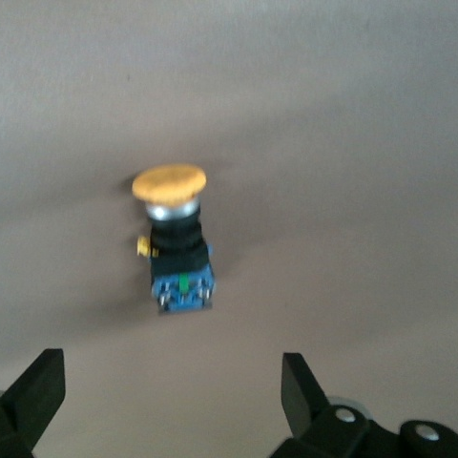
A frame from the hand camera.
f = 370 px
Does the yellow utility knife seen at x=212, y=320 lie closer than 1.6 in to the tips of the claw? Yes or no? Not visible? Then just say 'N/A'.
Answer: N/A
